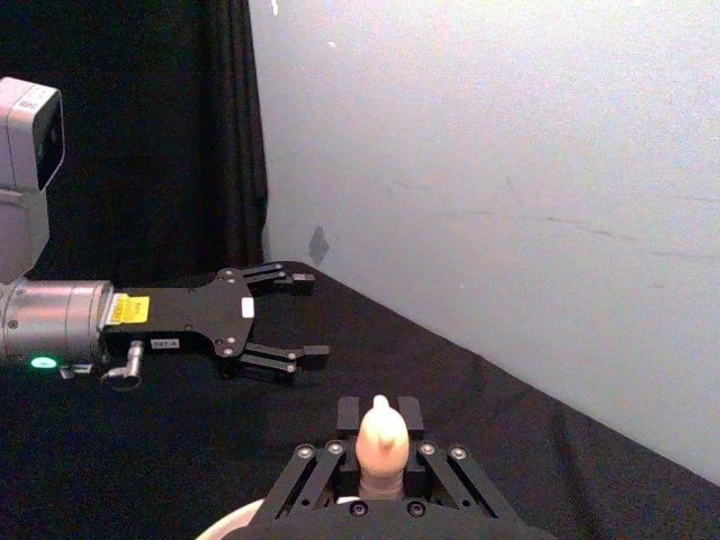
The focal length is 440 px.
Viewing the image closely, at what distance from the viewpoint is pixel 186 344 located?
305 millimetres

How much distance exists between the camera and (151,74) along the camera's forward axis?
31.28 inches

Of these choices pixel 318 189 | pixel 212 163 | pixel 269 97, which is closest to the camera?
pixel 318 189

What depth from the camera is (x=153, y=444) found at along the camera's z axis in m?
0.372

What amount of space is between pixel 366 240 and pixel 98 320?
0.442 meters

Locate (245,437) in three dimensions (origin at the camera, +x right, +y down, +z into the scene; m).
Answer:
(-0.098, 0.146, 0.387)

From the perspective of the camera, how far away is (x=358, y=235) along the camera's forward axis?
0.693 meters

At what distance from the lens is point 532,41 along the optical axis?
16.03 inches

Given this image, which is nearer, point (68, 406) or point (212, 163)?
point (68, 406)

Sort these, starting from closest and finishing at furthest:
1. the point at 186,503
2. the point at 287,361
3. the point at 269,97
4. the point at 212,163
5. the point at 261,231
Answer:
the point at 287,361
the point at 186,503
the point at 269,97
the point at 212,163
the point at 261,231

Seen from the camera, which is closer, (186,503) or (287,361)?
(287,361)

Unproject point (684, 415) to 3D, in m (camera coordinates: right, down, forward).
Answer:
(0.271, 0.121, 0.363)

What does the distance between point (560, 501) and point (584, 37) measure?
0.374m

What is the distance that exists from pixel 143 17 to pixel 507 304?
30.45 inches

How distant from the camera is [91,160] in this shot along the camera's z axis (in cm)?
77.8

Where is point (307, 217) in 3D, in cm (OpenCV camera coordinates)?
(-9.1, -9.6, 81.2)

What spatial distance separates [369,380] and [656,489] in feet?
0.863

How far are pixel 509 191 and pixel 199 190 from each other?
651 mm

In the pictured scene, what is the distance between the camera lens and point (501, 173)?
46.2 centimetres

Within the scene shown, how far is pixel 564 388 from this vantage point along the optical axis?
44.9 cm

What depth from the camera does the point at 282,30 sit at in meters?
0.758

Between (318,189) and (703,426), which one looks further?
(318,189)

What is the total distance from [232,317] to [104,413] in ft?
0.672
